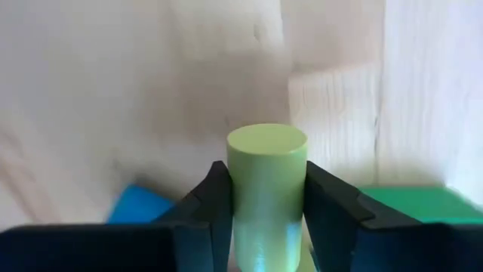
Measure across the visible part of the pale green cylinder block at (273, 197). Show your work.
True size ≈ 2.5 cm
Opposite edges: (234, 197), (303, 197)
Size in the image = 303 − 234 = 69 px
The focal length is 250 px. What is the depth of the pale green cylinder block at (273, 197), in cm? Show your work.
Distance from the camera = focal length × true size ÷ size in the image = 250 × 2.5 ÷ 69 = 9.1 cm
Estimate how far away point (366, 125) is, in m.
0.131
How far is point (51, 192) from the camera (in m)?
0.137
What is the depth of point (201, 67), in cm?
11.7
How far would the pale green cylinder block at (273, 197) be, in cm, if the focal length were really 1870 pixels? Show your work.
Distance from the camera = focal length × true size ÷ size in the image = 1870 × 2.5 ÷ 69 = 67.8 cm
